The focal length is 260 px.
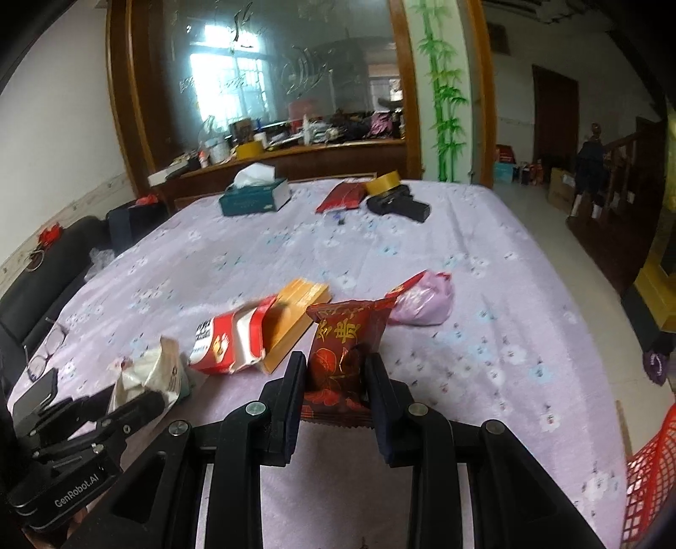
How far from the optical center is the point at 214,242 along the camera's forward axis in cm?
45.0

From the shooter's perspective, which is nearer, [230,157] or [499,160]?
[230,157]

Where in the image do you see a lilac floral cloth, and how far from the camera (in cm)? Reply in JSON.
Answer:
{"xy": [486, 338], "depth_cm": 20.4}

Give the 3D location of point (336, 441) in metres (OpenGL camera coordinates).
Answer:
(0.002, -0.103, -0.157)

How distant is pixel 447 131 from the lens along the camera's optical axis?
2.427ft

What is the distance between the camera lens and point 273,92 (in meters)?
0.80

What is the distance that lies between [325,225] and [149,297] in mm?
318

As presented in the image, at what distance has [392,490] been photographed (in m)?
0.12

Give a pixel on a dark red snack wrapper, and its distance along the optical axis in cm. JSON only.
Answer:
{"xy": [344, 351], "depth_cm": 11.6}

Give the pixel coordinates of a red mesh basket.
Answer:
(651, 473)

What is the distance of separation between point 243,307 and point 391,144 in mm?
738

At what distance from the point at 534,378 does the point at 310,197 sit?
53.8 centimetres

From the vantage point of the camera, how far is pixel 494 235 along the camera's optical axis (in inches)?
13.50

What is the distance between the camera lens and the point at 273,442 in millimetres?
65

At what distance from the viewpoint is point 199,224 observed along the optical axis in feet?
1.83

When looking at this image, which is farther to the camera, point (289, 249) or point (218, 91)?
point (218, 91)

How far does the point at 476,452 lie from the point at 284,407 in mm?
64

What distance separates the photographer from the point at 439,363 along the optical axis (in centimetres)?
19.4

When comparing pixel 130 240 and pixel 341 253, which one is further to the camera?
pixel 130 240

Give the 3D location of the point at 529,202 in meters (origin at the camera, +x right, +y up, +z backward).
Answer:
(2.400, 1.098, -2.359)

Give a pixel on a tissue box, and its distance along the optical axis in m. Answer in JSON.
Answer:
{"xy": [254, 199], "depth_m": 0.513}
